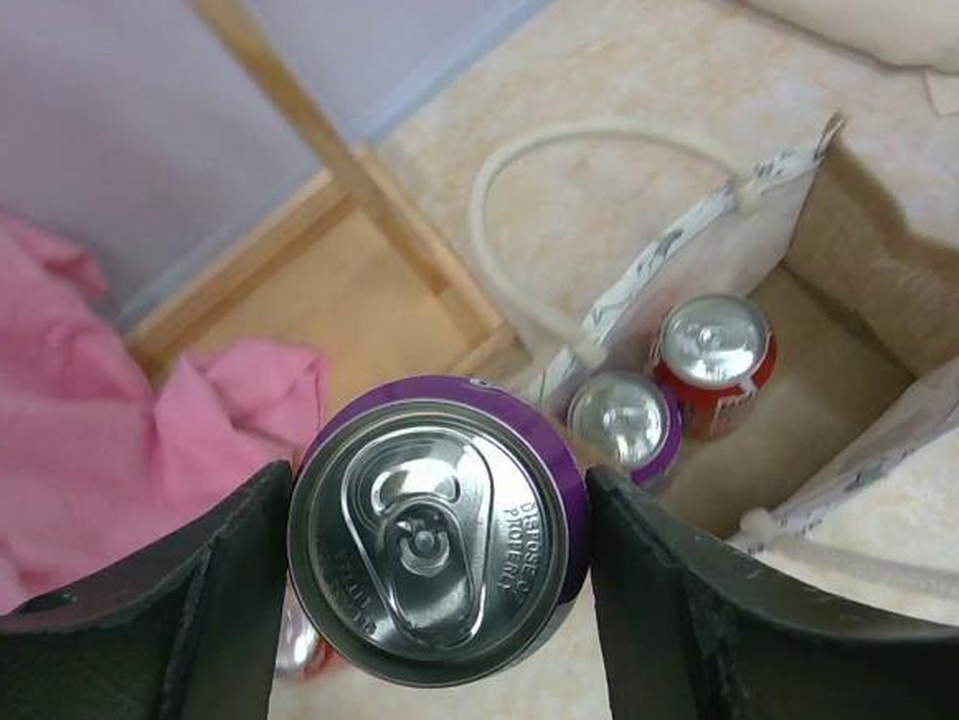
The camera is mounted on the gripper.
Wider than 0.9 inches? I mean the purple can near column 439, row 519. True or false? Answer: true
How far is the purple can near column 439, row 519 from where the picture was taken? Answer: 4.7 inches
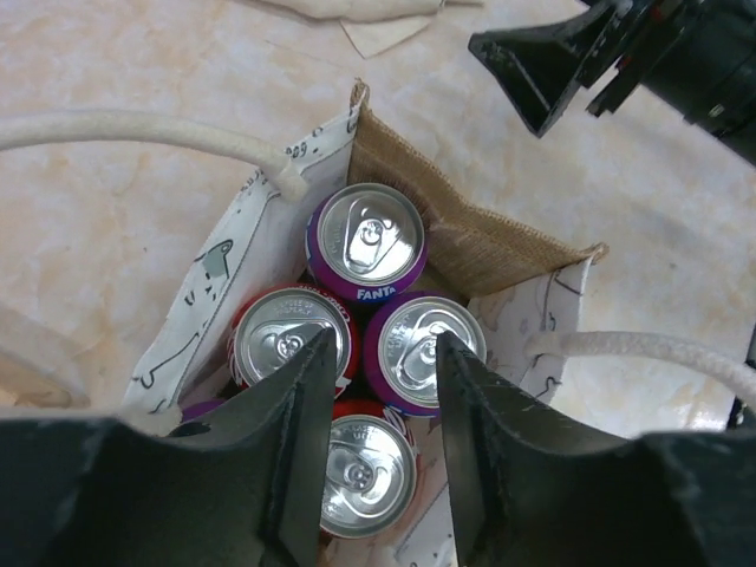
Wider than 4.5 inches? I mean the can near column 366, row 247. True or false? Answer: false
How far is the can near column 366, row 247 from where the picture was taken? Answer: 9.0 inches
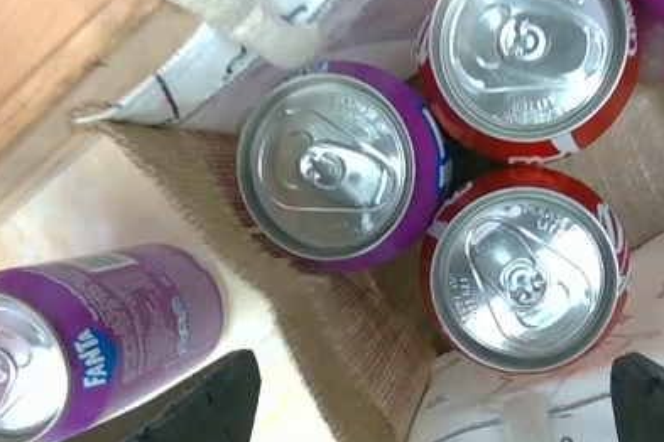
Wider than 6 inches? I mean the red can near column 526, row 250. True or false? Answer: false
How far is the purple can near column 345, row 171 from where the picture was taken? Answer: 7.5 inches
